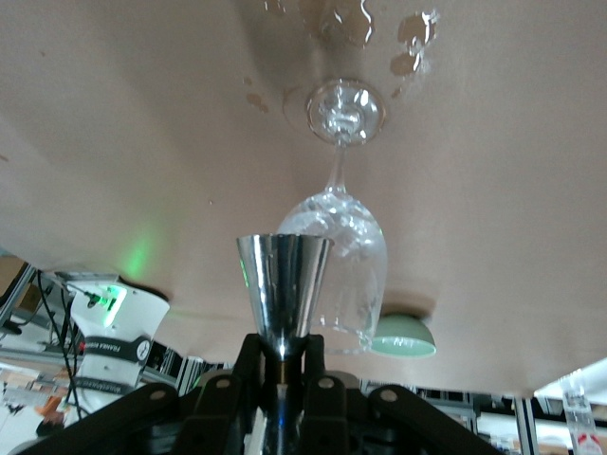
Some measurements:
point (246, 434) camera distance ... 130 millimeters
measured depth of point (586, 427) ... 1038 millimeters
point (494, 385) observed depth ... 1115 millimeters
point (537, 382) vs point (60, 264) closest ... point (60, 264)
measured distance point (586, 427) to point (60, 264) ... 1415 millimeters
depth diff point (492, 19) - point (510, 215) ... -169 millimeters
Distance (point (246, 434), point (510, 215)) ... 381 millimeters
